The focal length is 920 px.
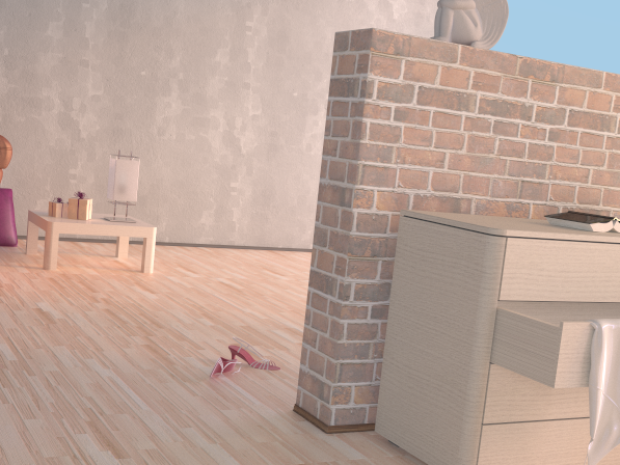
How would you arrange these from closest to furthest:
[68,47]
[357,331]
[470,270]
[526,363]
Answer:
[526,363], [470,270], [357,331], [68,47]

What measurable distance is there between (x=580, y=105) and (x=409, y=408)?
105 cm

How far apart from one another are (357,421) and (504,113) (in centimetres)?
94

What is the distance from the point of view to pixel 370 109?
2.35 metres

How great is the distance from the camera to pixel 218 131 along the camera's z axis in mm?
6057

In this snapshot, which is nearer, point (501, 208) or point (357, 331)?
point (357, 331)

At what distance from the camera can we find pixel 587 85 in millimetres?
2668

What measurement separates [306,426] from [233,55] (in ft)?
13.0

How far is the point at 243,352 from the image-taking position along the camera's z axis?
122 inches

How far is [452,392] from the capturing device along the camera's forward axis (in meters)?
2.12

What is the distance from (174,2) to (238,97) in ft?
2.33

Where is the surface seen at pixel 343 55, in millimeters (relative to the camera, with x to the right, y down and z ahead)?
(89, -468, 2454)

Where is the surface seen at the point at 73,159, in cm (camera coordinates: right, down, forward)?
(-143, -44, 566)

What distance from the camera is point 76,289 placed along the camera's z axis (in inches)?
163

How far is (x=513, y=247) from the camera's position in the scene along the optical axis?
2.04 m

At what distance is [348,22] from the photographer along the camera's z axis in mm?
6376

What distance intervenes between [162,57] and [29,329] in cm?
293

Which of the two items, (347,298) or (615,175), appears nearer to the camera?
(347,298)

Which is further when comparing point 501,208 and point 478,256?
point 501,208

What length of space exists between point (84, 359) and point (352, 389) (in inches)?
37.8

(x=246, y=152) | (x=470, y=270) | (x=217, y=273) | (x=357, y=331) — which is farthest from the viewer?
(x=246, y=152)

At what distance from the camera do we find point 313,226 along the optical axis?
6.46m

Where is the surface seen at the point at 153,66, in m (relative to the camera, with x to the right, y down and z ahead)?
(-0.97, -1.03, 5.81)
